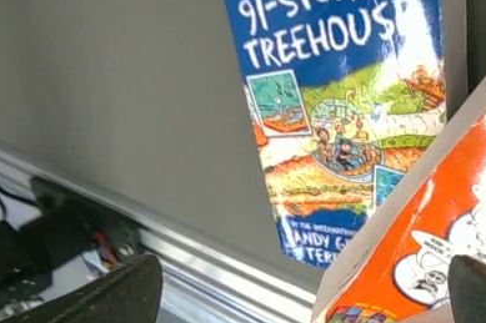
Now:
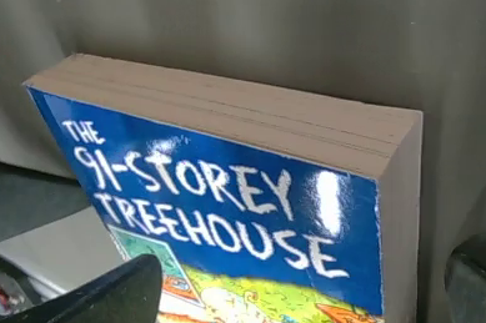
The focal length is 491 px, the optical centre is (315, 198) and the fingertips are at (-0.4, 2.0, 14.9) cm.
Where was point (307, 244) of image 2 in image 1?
[394, 8]
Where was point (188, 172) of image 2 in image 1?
out of view
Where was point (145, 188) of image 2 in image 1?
[286, 16]
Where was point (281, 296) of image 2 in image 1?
[373, 80]
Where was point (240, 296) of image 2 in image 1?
[342, 99]
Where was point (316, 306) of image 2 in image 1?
[398, 75]
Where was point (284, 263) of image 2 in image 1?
[377, 40]
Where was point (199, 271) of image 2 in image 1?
[313, 88]
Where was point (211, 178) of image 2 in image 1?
out of view
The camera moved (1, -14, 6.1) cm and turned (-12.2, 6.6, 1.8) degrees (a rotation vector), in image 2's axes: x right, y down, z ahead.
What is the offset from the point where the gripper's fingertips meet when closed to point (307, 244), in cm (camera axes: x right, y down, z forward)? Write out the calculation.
Same point in image 1: (394, 8)
Lens distortion: small
Corrected for the turn = (394, 8) rotated by (12.2, -6.6, -1.8) degrees = (334, -124)
Shift in y = -124 - 244 = -368 px
Pixels from centre = -124 - 198 = -322 px
Depth = (focal length · move down - pixels from centre · move ahead) / shift = (491 · (-14) - (-322) · 6.1) / (-368) = (-6874 - (-1964.2)) / (-368) = -4909.8 / (-368) = 13.3 cm
Right of the camera = (x - centre x) · depth / focal length = (307 - 315) · 13.3 / 491 = -0.2 cm
Down from the camera = (y - centre y) · depth / focal length = (244 - 198) · 13.3 / 491 = 1.2 cm
From the fingertips = (right, down, depth) - fingertips = (-0.2, 1.2, 13.3) - (-0.4, 2.0, 14.9) = (0.2, -0.8, -1.6) cm
Would closing now pinch that exact spot? maybe
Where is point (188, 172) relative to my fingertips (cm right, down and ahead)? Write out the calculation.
Same point in image 1: out of view, so can't triangulate
Estimated depth ≈ 14.0 cm
Right of the camera = (x - centre x) · depth / focal length = (188 - 315) · 14.0 / 491 = -3.6 cm
Down from the camera = (y - centre y) · depth / focal length = (172 - 198) · 14.0 / 491 = -0.7 cm
From the fingertips = (right, down, depth) - fingertips = (-3.6, -0.7, 14.0) - (-0.4, 2.0, 14.9) = (-3.2, -2.7, -0.9) cm
Would closing now pinch that exact spot? no
